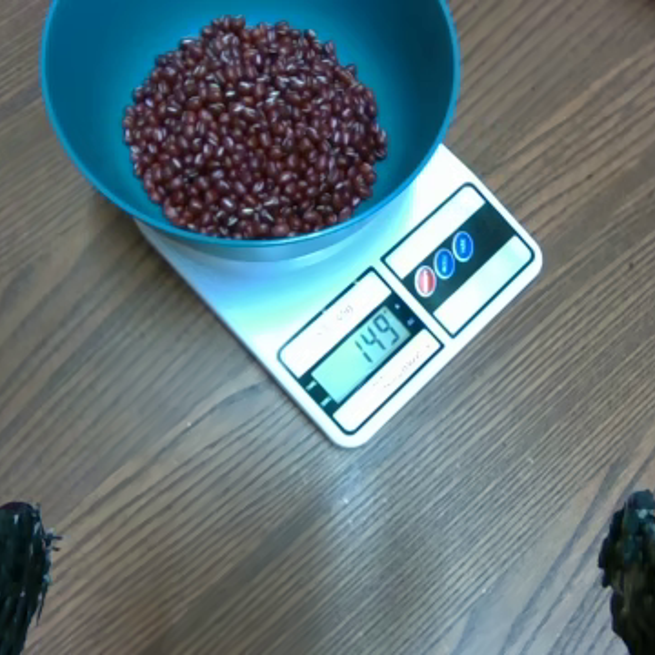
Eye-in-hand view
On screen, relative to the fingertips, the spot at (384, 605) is lower.
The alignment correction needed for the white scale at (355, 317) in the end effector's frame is 1.0 cm to the right and 5.3 cm down.
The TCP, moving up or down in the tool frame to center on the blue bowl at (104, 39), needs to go 7.3 cm up.
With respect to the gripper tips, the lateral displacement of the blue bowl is 10.4 cm to the left.
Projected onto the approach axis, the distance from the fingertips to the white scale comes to 19.9 cm.
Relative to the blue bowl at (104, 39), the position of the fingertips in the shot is lower.
